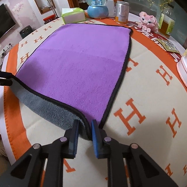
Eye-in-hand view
Camera distance of the point at (45, 67), in inches?
Answer: 7.5
I need to know which is nearer the camera, the point at (97, 162) or the point at (60, 68).
Answer: point at (97, 162)
Of the point at (108, 96) and the point at (26, 82), which has the smaller depth?
Answer: point at (108, 96)
Quick one: depth of the point at (72, 90), in inches?
Answer: 6.3
